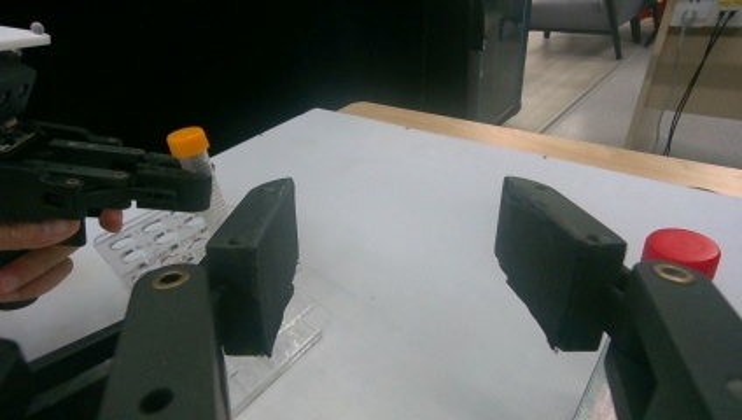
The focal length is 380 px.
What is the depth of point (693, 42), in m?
1.182
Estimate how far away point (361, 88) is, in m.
1.618
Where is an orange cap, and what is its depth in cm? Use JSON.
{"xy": [186, 139], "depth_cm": 21.9}
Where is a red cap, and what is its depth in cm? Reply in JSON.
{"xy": [681, 247], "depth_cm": 13.1}
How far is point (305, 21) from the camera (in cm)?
128.1
